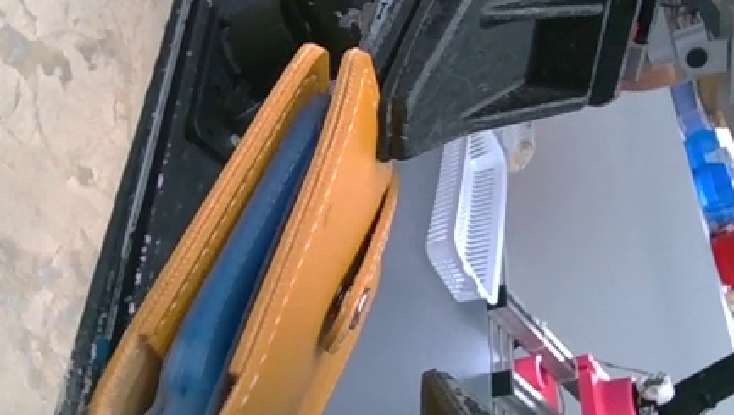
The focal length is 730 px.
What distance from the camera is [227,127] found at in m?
0.521

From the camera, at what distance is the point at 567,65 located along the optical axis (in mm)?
187

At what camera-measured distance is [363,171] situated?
0.128 metres

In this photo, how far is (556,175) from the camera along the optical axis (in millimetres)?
3022

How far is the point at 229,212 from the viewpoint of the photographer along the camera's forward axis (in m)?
0.109

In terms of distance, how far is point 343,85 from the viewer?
12.2 centimetres

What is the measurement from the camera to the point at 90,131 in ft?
1.380

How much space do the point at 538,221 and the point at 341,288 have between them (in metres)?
2.854

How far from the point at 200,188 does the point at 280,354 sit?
0.396 metres

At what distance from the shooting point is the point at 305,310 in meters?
0.112

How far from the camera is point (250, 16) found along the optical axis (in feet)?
1.756

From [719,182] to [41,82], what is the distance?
9.418ft

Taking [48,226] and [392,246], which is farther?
[392,246]

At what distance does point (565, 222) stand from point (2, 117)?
2.776 m

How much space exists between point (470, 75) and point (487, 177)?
80.1 centimetres

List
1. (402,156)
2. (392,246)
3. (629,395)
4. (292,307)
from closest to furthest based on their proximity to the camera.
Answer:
(292,307) → (402,156) → (392,246) → (629,395)

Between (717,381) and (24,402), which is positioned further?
(717,381)

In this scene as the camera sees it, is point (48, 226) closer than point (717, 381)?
Yes

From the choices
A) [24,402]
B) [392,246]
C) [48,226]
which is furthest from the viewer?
[392,246]

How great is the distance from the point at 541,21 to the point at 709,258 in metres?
2.738

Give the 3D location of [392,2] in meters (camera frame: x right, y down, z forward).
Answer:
(0.005, -0.039, 0.142)

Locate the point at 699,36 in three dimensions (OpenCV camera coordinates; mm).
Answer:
(345, -177, 787)

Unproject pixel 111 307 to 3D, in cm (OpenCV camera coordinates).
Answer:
(-14.2, 5.5, 39.5)
